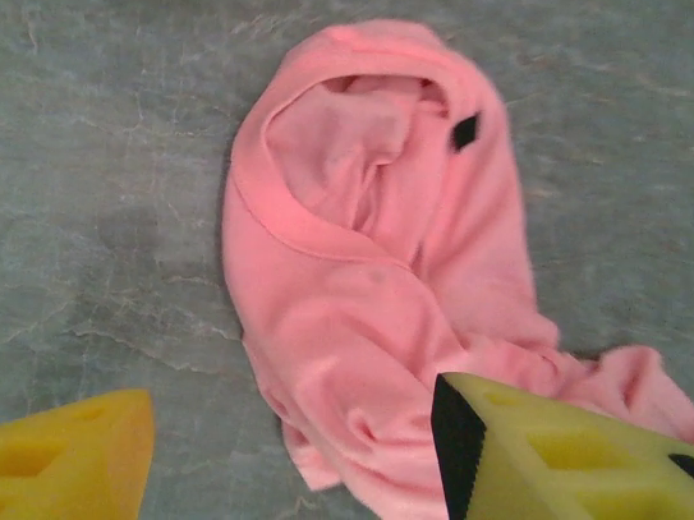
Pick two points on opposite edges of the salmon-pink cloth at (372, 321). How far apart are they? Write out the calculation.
Actual span ≈ 16.9 cm
Edge pixels: (262, 392), (523, 227)
Span in pixels = √((523 − 262)² + (392 − 227)²) = 309 px
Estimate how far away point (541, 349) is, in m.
0.282
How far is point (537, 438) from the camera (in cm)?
6.9
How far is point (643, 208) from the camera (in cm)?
34.0
